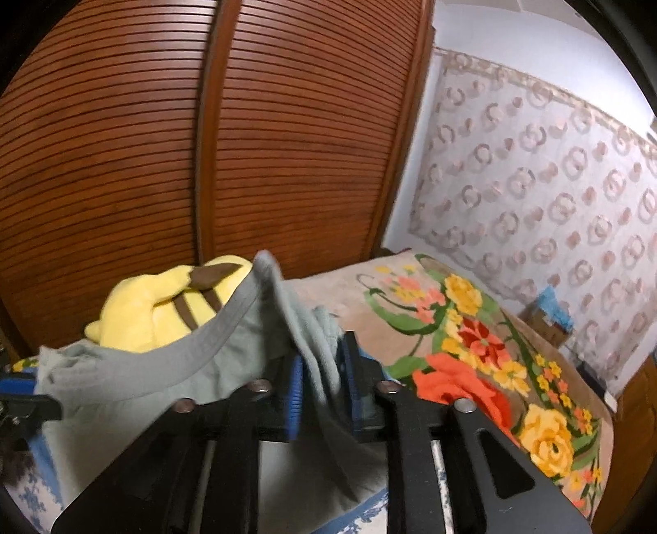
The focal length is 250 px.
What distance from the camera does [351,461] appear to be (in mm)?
88

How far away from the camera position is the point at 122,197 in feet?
1.40

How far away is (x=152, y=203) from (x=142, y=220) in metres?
0.05

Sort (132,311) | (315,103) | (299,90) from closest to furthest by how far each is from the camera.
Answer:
(132,311) < (299,90) < (315,103)

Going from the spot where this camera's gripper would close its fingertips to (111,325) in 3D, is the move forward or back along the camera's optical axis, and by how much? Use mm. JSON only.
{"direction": "forward", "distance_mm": 168}

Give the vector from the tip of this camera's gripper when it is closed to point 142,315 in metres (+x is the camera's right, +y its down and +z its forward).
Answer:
(-0.301, 0.036, 0.213)

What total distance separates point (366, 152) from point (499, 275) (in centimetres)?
131.4

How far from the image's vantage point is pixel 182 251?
60.8 centimetres

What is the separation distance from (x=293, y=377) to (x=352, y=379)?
0.02 m

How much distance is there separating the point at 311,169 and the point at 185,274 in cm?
46.4

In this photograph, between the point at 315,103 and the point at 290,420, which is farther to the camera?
the point at 315,103

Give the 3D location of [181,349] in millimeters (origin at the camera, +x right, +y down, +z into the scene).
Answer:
(-89, 49, 138)

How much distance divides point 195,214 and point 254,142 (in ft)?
0.77

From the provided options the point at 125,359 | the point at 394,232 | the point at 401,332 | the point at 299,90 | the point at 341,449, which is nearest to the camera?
the point at 341,449

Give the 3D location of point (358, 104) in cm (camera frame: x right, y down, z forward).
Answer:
(11.1, -50.9, 64.3)

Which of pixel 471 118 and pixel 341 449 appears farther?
pixel 471 118

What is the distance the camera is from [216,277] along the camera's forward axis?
1.370 ft

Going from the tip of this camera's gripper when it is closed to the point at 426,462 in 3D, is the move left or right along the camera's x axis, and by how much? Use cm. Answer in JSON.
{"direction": "right", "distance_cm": 2.5}

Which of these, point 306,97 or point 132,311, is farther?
point 306,97

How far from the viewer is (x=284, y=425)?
0.06 meters

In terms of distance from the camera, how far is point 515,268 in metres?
1.31

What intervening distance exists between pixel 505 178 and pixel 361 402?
5.774 ft

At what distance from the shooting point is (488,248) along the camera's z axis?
57.09 inches

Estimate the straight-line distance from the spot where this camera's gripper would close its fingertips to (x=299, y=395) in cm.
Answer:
5.2

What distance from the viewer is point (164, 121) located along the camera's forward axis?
402 millimetres

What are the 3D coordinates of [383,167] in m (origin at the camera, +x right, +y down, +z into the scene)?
(0.232, -0.391, 0.873)

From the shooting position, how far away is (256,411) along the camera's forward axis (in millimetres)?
65
